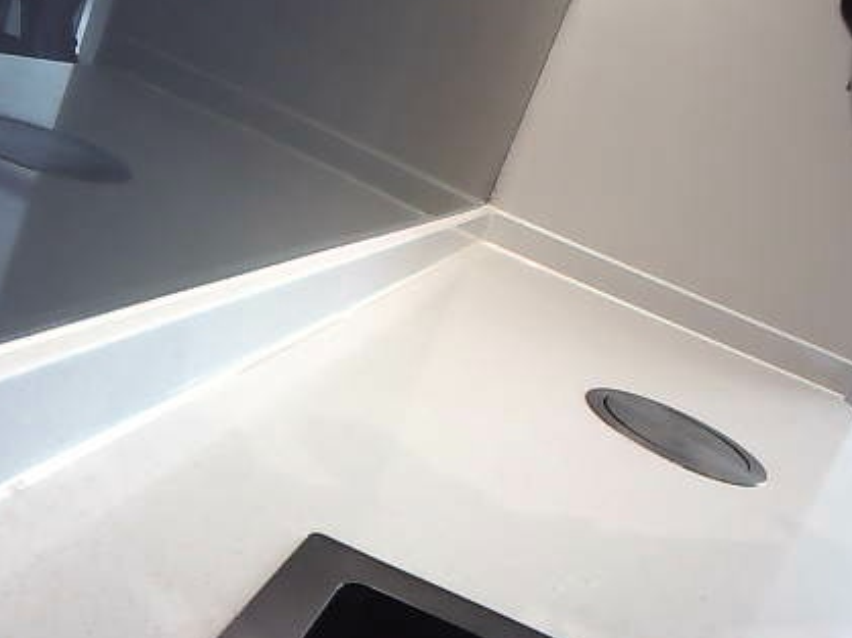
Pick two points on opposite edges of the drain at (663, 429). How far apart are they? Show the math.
Actual size ≈ 16.4 cm
Opposite edges: (588, 392), (764, 480)
Size in pixels = √((764 − 588)² + (480 − 392)²) = 197 px
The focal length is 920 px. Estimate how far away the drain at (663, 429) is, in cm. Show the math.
Depth = focal length × actual size / size in pixels = 920 × 16.4 / 197 = 76.6 cm
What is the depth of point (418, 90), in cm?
75.0
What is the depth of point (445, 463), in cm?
54.4
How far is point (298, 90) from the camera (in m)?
0.523
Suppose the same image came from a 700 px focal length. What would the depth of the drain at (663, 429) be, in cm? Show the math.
Depth = focal length × actual size / size in pixels = 700 × 16.4 / 197 = 58.3 cm
